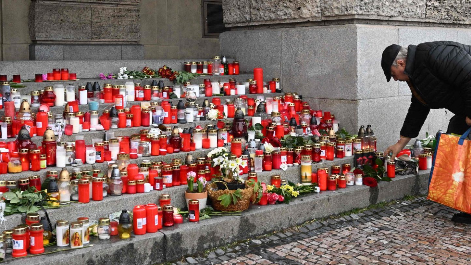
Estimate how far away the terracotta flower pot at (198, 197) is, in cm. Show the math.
Endpoints: (184, 196), (207, 196)
Real size ≈ 17.0 cm
Size in the image = 207 − 184 = 23 px
Focal length ≈ 620 px
Depth = focal length × real size / size in the image = 620 × 17.0 / 23 = 458.3 cm
